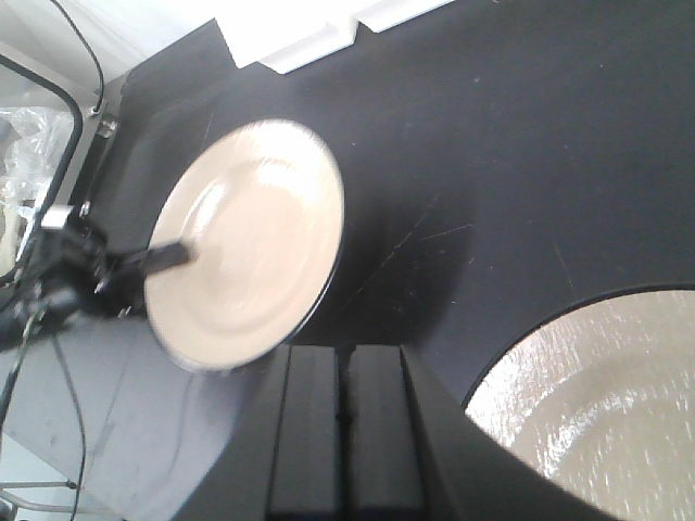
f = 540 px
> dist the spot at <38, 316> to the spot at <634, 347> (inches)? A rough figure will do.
The distance is about 17 inches.
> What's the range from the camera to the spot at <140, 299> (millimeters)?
Estimated at 478 millimeters.
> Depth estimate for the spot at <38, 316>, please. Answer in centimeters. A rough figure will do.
Estimated at 45 centimeters.
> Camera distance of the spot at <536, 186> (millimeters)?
It's 371 millimeters away.
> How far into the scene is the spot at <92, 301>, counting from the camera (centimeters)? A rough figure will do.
Roughly 46 centimeters from the viewpoint.
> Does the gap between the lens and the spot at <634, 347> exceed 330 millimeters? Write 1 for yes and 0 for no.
0
